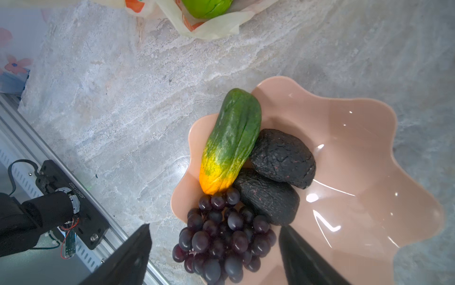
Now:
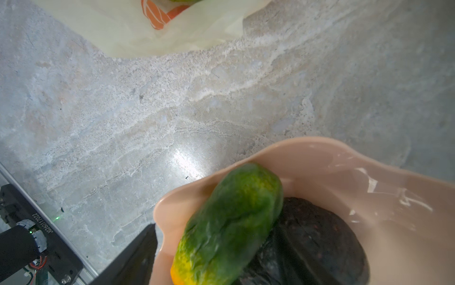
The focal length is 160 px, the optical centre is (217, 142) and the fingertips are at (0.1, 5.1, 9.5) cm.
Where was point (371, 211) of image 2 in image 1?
[319, 135]
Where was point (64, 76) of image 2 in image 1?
[112, 70]
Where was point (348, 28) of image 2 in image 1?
[298, 33]
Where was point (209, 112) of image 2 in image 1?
[217, 88]
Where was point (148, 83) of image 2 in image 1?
[176, 71]
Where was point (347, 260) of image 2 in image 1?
[301, 160]
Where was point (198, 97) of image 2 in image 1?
[210, 78]
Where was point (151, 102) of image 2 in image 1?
[177, 84]
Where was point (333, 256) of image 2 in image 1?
[294, 159]
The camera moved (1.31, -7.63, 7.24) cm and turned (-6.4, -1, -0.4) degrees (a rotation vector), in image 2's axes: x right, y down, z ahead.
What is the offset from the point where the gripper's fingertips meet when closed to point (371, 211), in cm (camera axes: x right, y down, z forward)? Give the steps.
In image 1: (319, 135)
Lens distortion: small
Without the rotation = (319, 135) rotated by (6.4, 1, 0.4) degrees = (324, 117)
Disparity in y = 117 - 211 = -94 px
Pixels from centre = 117 - 142 = -25 px
Depth = (focal length × move down - pixels from centre × move ahead) / disparity = (160 × (-7.63) - (-25) × 7.24) / (-94) = (-1220.8 - (-181)) / (-94) = -1039.8 / (-94) = 11.1 cm
Right of the camera ≈ 10.8 cm
Down from the camera ≈ 4.5 cm
Offset = (right, down, depth) - fingertips = (10.8, 4.5, 11.1) - (0.1, 5.1, 9.5) = (10.7, -0.6, 1.6) cm
Would the fingertips close on that exact spot? no
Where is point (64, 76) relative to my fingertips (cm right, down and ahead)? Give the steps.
In image 1: (112, 70)
Lens distortion: small
Without the rotation = (112, 70) rotated by (6.4, 1, 0.4) degrees = (110, 48)
Disparity in x = 110 - 64 = 46 px
Pixels from centre = 110 - 217 = -107 px
Depth = (focal length × move right - pixels from centre × move ahead) / disparity = (160 × 1.31 - (-107) × 7.24) / 46 = (209.6 - (-774.68)) / 46 = 984.28 / 46 = 21.4 cm
Right of the camera ≈ -20.6 cm
Down from the camera ≈ -8.3 cm
Offset = (right, down, depth) - fingertips = (-20.6, -8.3, 21.4) - (0.1, 5.1, 9.5) = (-20.7, -13.4, 11.9) cm
Would the fingertips close on that exact spot? no
